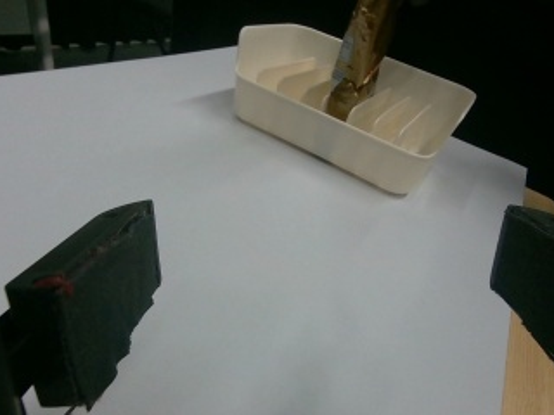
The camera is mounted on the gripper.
Prompt: What's the depth of the tray at x=357, y=151 in this frame? Report lengths in millimeters.
Response: roughly 352 mm

Prompt: What's the depth of the packet at x=362, y=52 in this frame? Report lengths in millimeters.
Response: roughly 341 mm

Prompt: What's the depth of the point at x=435, y=123 in this frame? Report lengths in millimeters.
Response: roughly 422 mm

Prompt: What's the depth of the point at x=118, y=151 in this frame? Report lengths in millimeters.
Response: roughly 321 mm

Prompt: What's the depth of the point at x=480, y=287 in this frame? Report lengths in millimeters.
Response: roughly 280 mm

